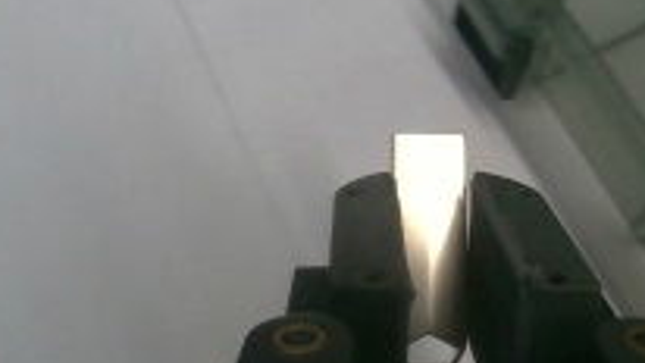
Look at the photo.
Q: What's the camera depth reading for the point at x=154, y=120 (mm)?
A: 193
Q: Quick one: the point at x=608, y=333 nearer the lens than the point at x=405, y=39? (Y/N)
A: Y
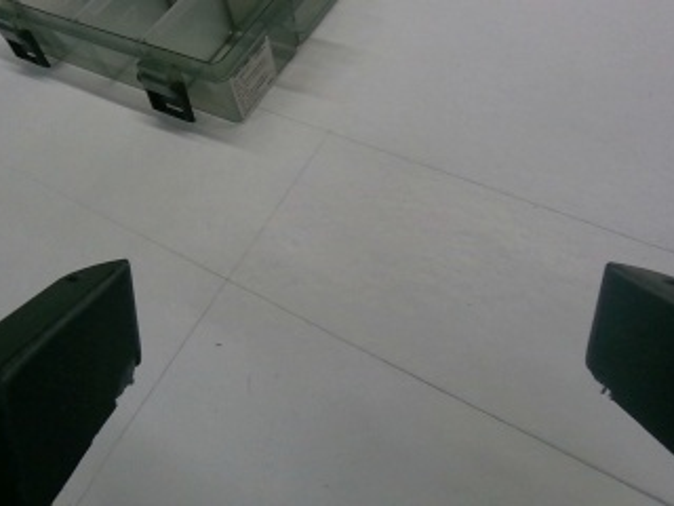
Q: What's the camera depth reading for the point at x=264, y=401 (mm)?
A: 176
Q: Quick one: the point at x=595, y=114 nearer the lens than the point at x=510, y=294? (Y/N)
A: N
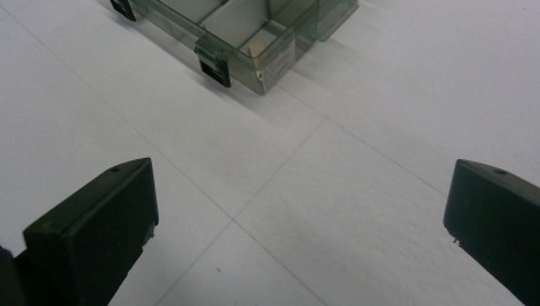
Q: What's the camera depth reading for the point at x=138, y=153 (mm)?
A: 204
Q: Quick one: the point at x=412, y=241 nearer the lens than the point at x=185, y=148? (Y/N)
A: Y
